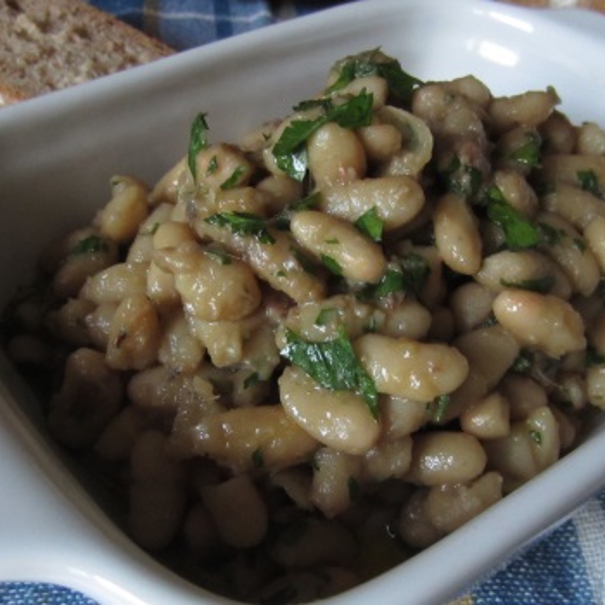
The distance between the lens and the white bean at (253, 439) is 21 cm.
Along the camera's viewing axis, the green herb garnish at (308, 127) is 22 cm out.
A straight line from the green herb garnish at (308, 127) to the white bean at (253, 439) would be 5 cm long.
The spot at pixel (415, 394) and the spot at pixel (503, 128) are 6 cm apart.
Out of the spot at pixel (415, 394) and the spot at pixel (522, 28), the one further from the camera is the spot at pixel (522, 28).
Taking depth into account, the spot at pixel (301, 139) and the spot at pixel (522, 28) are 8 cm apart.
